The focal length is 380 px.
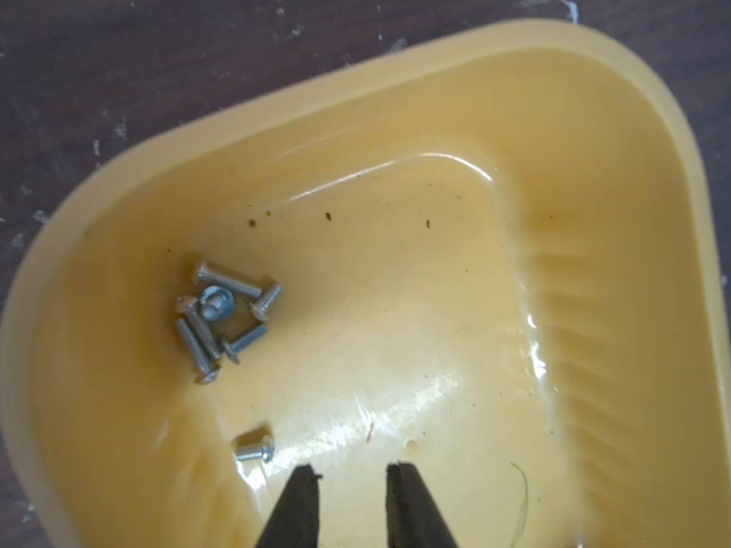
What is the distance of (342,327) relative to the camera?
0.485 feet

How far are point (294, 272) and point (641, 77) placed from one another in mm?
111

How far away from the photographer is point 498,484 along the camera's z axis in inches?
6.91

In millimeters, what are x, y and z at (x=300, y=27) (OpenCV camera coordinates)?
(-23, -80, 131)

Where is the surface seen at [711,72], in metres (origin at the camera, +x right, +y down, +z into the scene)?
(0.153, -0.084, 0.176)

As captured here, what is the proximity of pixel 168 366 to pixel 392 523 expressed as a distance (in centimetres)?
8.7

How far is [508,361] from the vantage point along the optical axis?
0.552 feet

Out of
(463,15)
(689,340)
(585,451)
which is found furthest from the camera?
(585,451)

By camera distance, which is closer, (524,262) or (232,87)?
(232,87)

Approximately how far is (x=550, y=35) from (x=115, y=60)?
12.6cm

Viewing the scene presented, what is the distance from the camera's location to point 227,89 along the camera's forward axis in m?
0.13

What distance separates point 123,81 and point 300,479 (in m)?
0.12

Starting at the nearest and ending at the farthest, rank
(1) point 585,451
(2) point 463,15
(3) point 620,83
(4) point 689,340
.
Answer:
1. (3) point 620,83
2. (4) point 689,340
3. (2) point 463,15
4. (1) point 585,451

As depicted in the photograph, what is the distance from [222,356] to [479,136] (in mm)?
119

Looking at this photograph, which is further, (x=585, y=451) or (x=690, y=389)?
(x=585, y=451)

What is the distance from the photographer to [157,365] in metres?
0.12

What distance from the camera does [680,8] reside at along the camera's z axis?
167 mm

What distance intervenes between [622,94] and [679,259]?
1.90 inches

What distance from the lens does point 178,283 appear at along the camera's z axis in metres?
0.13

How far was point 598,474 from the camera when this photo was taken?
0.17m

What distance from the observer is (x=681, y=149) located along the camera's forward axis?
98 mm

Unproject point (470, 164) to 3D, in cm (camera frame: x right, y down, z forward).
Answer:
(4.1, -4.0, 15.1)

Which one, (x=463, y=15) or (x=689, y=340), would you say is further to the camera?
(x=463, y=15)
